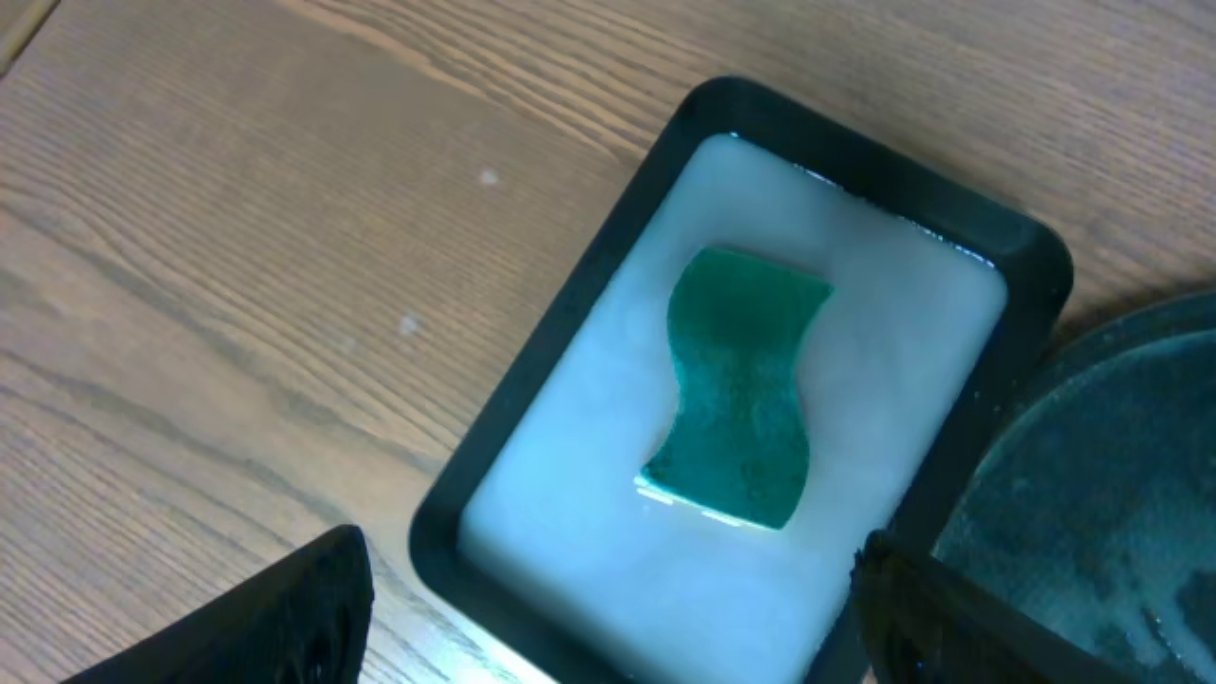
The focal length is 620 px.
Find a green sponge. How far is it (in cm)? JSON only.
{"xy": [728, 464], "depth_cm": 26.2}
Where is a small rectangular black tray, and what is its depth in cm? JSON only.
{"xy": [732, 105], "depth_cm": 29.7}
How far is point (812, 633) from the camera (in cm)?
27.2
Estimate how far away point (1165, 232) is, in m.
0.295
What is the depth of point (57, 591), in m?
0.312
